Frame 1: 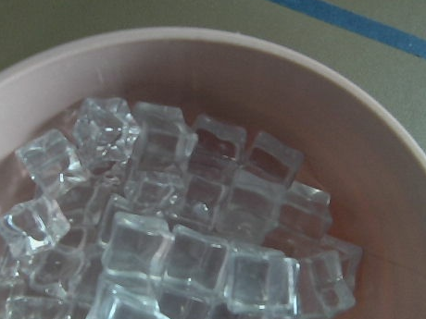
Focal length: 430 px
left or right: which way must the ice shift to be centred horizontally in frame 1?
right
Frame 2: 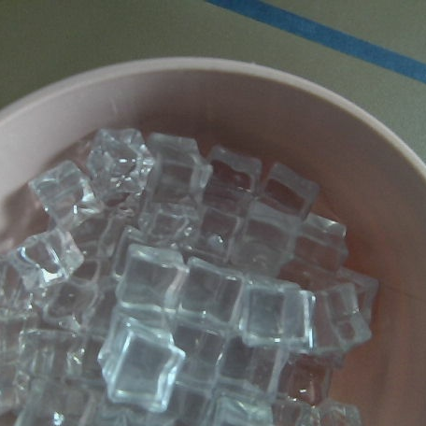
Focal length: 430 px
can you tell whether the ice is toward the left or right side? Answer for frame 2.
left
